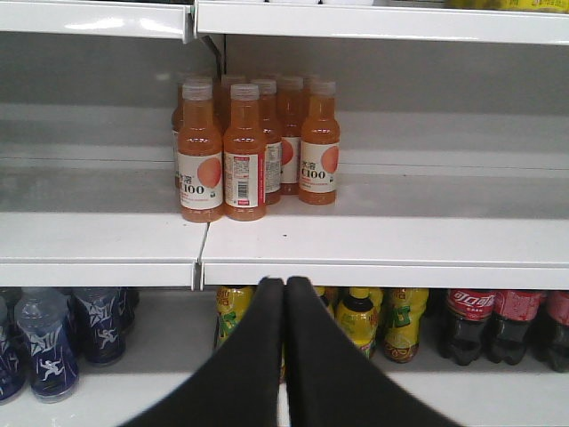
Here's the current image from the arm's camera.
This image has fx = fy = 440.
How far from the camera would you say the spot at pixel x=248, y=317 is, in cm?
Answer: roughly 9.3 cm
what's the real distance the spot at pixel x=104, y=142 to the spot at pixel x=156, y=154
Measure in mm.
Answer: roughly 98 mm
